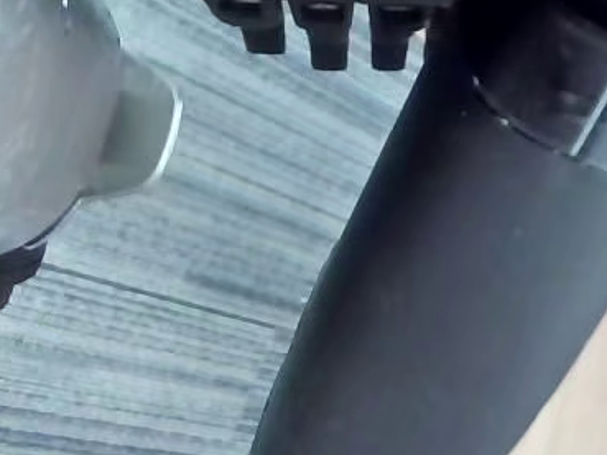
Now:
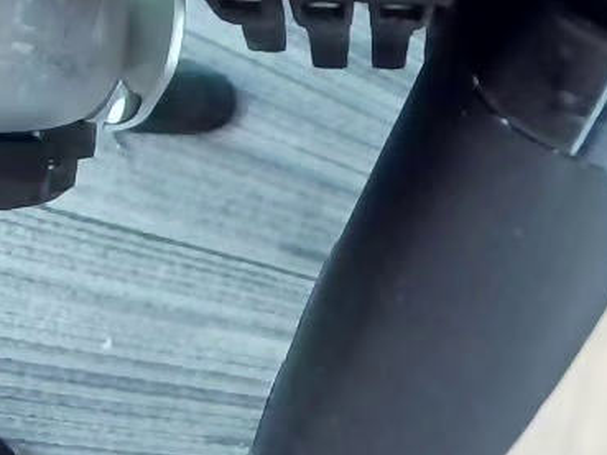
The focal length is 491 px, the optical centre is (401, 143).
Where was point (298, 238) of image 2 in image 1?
[208, 268]
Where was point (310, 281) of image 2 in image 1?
[219, 316]
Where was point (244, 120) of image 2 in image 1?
hidden
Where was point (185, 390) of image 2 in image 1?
[58, 441]
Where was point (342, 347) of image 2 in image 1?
on the gripper
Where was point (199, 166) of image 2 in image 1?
hidden
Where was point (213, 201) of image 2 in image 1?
[108, 222]
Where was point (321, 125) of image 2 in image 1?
[244, 142]
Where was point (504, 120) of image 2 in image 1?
on the gripper
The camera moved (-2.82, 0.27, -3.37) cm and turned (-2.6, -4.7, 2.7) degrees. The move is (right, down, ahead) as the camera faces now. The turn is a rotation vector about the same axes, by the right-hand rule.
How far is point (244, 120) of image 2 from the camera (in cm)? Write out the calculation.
Match in image 1: hidden, so can't triangulate
Estimated depth ≈ 47.9 cm
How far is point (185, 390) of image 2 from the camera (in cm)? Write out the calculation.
Match in image 1: (58, 441)
Lens distortion: small
Corrected for the turn = (58, 441) rotated by (2.6, 4.7, -2.7) degrees = (135, 411)
Disparity in x = 135 - 185 = -50 px
Pixels from centre = 135 - 401 = -266 px
Depth = (focal length × move right - pixels from centre × move ahead) / disparity = (491 × (-2.82) - (-266) × (-3.37)) / (-50) = (-1384.62 - 896.42) / (-50) = -2281.04 / (-50) = 45.6 cm
